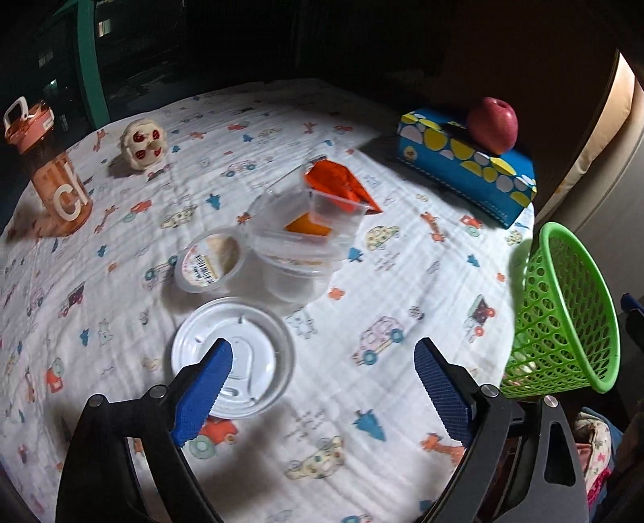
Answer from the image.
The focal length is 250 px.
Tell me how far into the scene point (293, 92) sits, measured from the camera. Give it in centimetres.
Estimated at 51.8 centimetres.

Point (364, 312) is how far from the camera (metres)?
It's about 0.214 metres away.

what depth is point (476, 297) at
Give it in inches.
It's 8.9 inches away.

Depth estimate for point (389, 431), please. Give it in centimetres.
That's 15.5 centimetres.

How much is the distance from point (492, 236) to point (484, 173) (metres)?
Approximately 0.089 metres.

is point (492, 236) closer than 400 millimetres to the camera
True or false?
True

